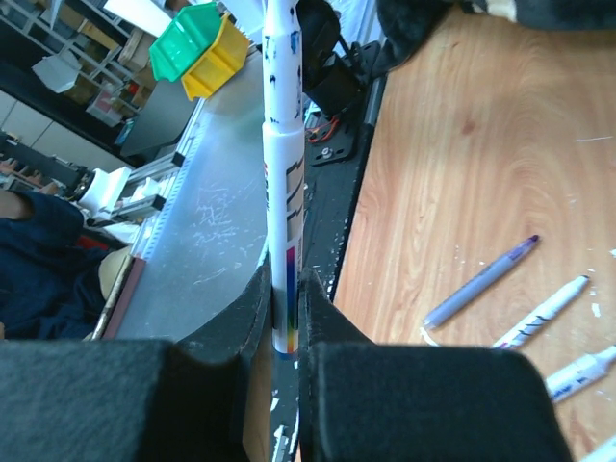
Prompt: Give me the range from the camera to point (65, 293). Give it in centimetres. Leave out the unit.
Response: 100.1

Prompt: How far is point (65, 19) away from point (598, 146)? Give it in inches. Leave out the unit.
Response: 196.7

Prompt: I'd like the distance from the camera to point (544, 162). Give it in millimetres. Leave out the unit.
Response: 296

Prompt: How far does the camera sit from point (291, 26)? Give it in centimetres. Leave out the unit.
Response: 7.4

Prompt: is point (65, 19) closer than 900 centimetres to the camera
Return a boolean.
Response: true

